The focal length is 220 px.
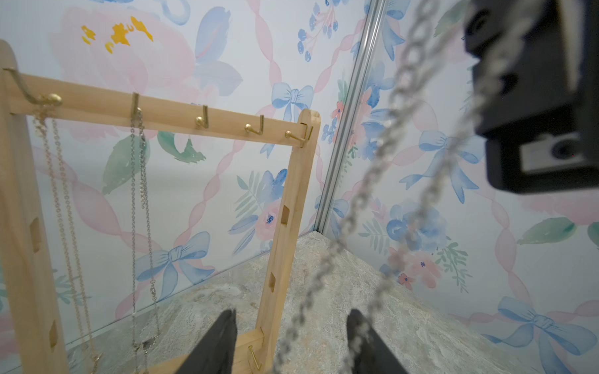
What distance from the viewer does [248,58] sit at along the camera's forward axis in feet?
1.34

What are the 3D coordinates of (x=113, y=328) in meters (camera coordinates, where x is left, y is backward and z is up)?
(0.301, -0.344, -0.214)

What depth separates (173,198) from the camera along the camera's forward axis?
0.38 metres

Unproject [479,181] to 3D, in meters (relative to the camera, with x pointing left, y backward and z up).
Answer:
(-0.418, -0.532, 0.012)

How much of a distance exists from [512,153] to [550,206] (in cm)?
58.3

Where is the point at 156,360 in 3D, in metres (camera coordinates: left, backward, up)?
(0.214, -0.319, -0.243)

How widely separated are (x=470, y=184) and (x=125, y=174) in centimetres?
70.1

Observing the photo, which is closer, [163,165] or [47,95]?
[47,95]

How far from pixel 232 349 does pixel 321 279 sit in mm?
506

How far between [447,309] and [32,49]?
2.900ft

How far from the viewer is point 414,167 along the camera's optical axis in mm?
616

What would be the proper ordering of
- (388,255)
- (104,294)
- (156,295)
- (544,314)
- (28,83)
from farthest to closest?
(388,255)
(544,314)
(156,295)
(104,294)
(28,83)

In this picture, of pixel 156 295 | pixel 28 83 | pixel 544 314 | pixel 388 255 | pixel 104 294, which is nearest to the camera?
pixel 28 83

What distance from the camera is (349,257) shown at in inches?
26.65

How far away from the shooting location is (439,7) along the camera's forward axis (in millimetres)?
545

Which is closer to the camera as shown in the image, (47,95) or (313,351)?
(47,95)

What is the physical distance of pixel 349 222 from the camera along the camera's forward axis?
29.87 inches

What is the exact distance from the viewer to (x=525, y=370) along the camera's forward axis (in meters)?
0.46

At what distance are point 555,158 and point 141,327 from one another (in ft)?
1.64

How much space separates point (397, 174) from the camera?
64.5cm

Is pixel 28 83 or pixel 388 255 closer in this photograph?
pixel 28 83

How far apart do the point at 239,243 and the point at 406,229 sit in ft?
1.54

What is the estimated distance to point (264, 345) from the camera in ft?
0.96
